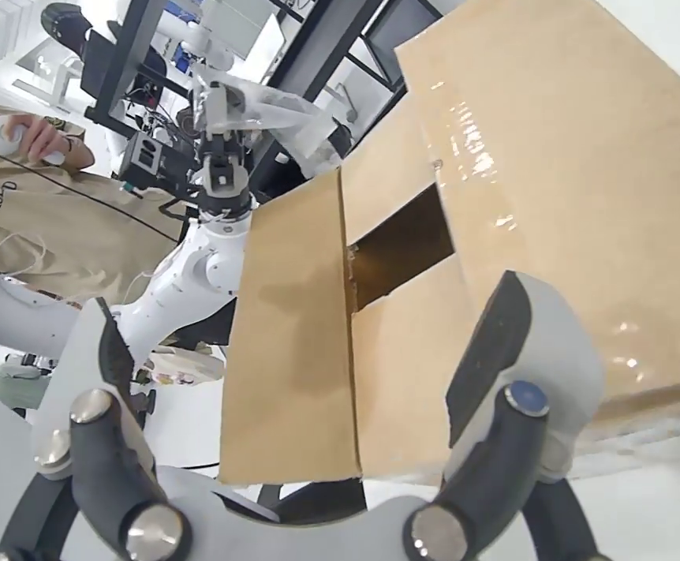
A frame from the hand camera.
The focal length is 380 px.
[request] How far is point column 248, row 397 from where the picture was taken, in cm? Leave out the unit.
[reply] 31.2
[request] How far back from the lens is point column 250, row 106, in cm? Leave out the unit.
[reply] 36.4
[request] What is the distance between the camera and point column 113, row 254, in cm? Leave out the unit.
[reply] 87.0
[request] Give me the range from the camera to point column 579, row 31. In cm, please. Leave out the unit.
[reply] 21.7
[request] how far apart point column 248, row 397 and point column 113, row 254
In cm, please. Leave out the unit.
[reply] 74.5
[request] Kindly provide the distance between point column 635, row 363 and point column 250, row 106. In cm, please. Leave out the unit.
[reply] 35.6
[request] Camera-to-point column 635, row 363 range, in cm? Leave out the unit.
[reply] 14.3
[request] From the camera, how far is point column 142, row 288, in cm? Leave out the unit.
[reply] 92.2
